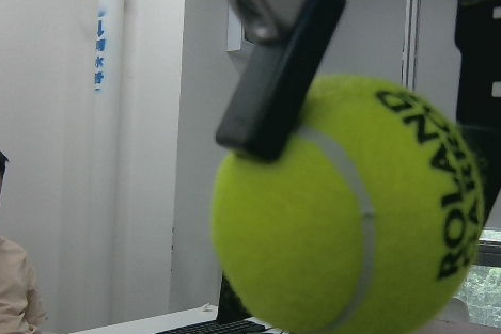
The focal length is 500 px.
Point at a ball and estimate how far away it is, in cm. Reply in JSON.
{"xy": [347, 238], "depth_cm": 10.5}
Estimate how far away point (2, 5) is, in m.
2.053
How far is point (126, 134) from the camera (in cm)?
235.1
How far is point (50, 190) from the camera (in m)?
2.288
